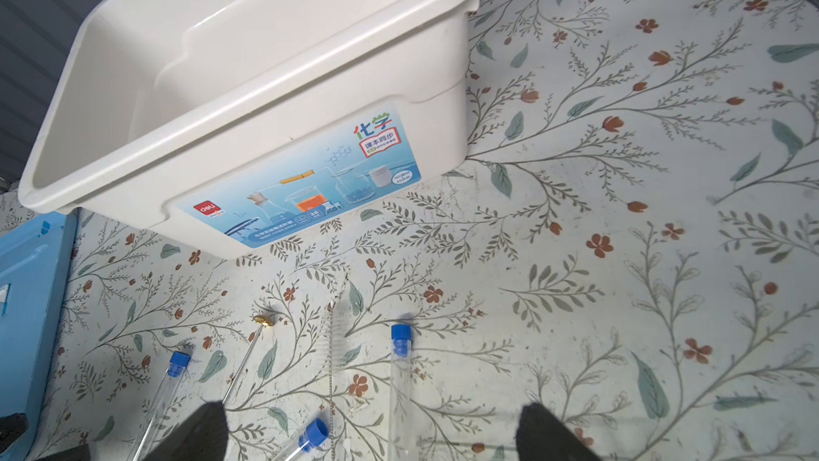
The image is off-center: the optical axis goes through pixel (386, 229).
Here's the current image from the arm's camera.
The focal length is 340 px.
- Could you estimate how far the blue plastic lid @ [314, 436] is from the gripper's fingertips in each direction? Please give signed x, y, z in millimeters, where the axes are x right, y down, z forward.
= (-42, 96, 160)
